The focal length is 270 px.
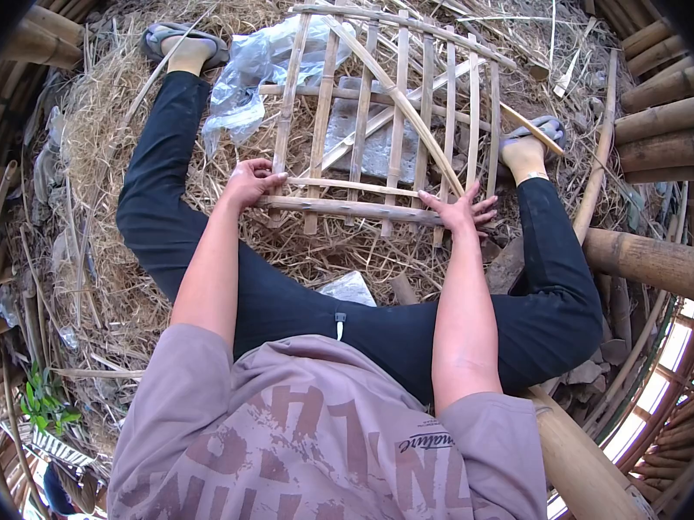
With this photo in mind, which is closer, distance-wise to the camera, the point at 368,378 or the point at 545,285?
the point at 368,378

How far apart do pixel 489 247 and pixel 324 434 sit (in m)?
0.567

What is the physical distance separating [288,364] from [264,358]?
0.051 meters

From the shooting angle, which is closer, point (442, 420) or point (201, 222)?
point (442, 420)

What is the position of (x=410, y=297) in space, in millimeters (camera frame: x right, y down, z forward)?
(134, 79, 552)

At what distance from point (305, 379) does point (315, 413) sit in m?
0.054

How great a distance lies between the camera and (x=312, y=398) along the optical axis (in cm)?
23.3

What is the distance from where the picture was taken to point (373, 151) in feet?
1.627

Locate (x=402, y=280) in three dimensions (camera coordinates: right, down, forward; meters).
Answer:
(0.114, 0.043, 0.547)

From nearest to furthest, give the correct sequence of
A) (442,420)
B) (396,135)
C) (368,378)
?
1. (442,420)
2. (368,378)
3. (396,135)

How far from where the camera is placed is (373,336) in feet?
1.266

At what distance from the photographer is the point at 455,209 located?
0.464 metres

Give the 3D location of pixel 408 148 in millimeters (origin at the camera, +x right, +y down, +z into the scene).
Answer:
(125, -225, 495)

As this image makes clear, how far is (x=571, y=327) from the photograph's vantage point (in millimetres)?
281

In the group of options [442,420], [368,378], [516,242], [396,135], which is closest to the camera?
[442,420]

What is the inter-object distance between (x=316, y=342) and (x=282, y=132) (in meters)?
0.378

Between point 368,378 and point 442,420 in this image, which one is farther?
point 368,378

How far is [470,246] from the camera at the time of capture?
15.69 inches

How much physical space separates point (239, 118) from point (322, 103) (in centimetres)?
20.5

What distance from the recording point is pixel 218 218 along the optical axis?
373 millimetres

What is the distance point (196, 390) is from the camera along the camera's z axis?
0.201 m

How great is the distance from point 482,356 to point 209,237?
39.9 centimetres

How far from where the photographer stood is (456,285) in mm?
356
